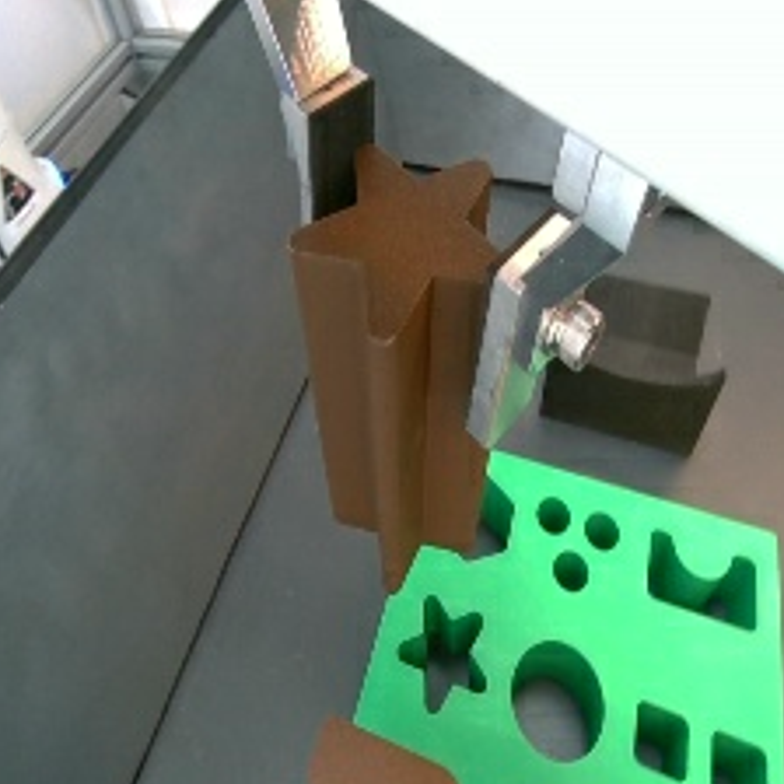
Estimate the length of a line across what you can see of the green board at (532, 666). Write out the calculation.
Actual size ≈ 23.9 cm
Opposite edges: (369, 666), (782, 666)
Size in pixels = 782 - 369 = 413 px
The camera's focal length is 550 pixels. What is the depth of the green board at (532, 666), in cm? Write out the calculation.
Depth = focal length × actual size / size in pixels = 550 × 23.9 / 413 = 31.8 cm
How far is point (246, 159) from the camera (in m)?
0.502
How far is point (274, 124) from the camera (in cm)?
52.7
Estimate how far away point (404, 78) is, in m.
0.625
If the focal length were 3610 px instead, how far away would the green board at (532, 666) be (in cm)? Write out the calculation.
Depth = focal length × actual size / size in pixels = 3610 × 23.9 / 413 = 208.9 cm
